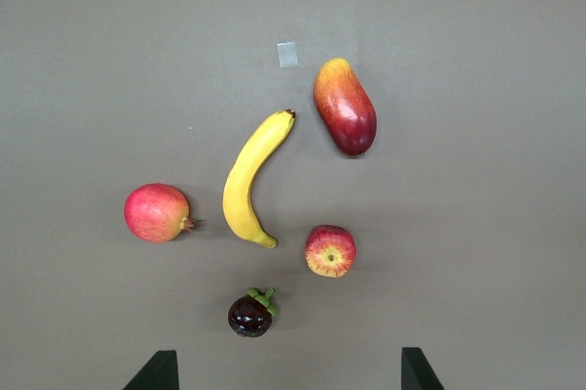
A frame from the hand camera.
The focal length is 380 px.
After a quarter turn clockwise of the image, which of the banana or the fruit group lies closer to the right edge?
The banana
To back off from the banana, should the gripper head right or left in the camera's view?
Right
